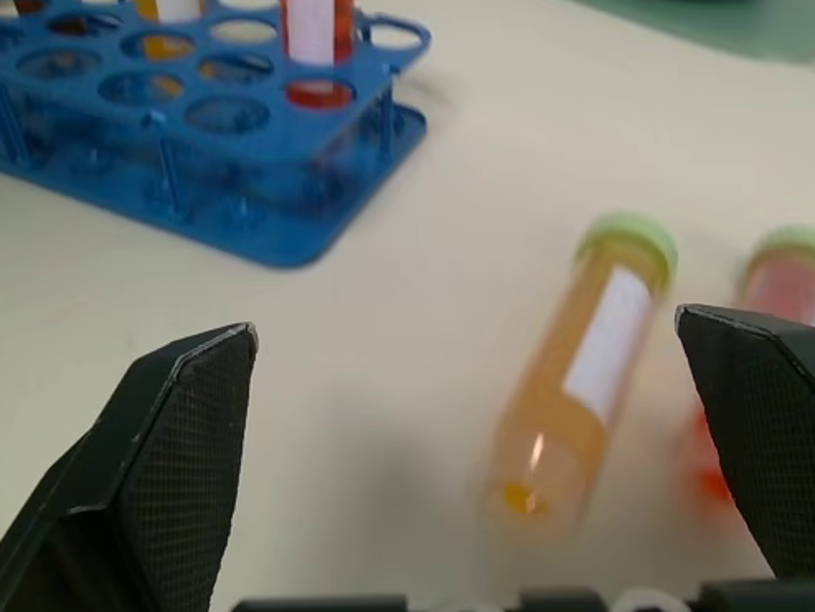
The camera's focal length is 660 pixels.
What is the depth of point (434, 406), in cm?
19.5
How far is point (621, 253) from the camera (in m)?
0.220
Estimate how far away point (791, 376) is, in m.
0.074
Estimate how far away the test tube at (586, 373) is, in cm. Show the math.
Actual size ≈ 2.8 cm
Edges: (535, 354), (625, 388)
Size in the image = √((625 − 535)² + (388 − 354)²) = 96 px
Distance from the camera = focal length × actual size ÷ size in the image = 660 × 2.8 ÷ 96 = 19.2 cm
